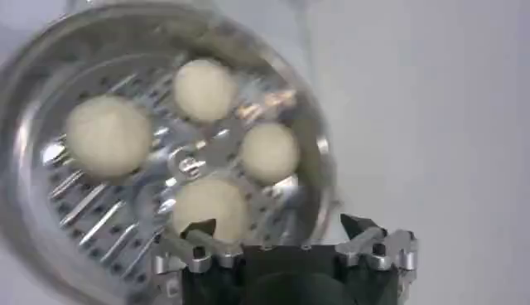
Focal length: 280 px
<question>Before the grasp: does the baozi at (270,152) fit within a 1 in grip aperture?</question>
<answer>No</answer>
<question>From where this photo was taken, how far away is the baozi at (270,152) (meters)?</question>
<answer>0.327 m</answer>
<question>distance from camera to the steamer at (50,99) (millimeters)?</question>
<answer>255 mm</answer>
